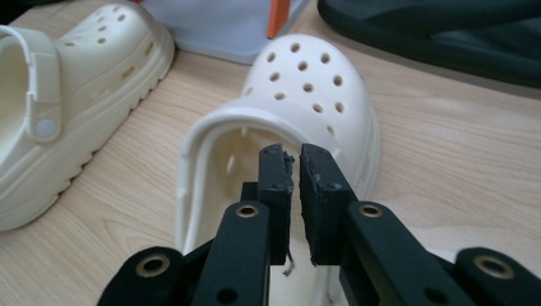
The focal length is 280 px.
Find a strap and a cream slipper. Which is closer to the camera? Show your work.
Strap: pixel (44, 96), depth: about 21.7 cm
Cream slipper: pixel (78, 78), depth: about 24.1 cm
Comparison: 21.7 < 24.1
Answer: strap
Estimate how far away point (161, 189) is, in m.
0.239
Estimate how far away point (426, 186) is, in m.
0.197
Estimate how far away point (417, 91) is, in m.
0.241
